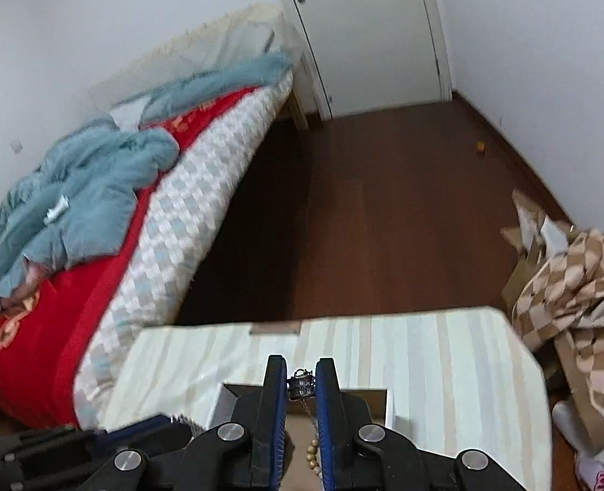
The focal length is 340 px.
* **true distance the spot at pixel <169, 261> to the spot at pixel <83, 220> (centimetres):** 27
* **straight-line distance the spot at pixel <504, 207> to the spot at pixel <50, 460> (centimetres):** 137
* **distance the spot at pixel <179, 140> to the spot at pixel <382, 91> (centimetres):** 145
* **the spot at pixel <388, 371> vs the spot at pixel <50, 460> nearer:** spot at pixel <50, 460>
* **the spot at pixel <83, 220> distance to camera (centimetres):** 68
